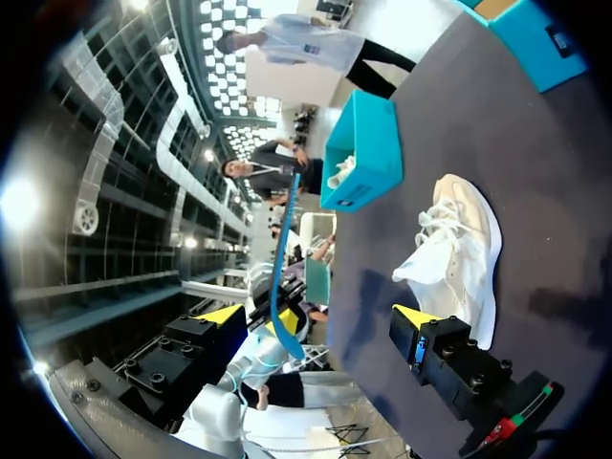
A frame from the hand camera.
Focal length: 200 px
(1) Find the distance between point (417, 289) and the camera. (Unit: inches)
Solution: 9.9 in.
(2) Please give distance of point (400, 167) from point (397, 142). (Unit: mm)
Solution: 85 mm.
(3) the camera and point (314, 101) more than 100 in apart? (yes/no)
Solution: Yes.
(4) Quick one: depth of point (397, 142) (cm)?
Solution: 49.3 cm.
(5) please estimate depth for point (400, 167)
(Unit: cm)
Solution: 48.1 cm.
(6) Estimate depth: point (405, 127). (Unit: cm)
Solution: 46.2 cm.
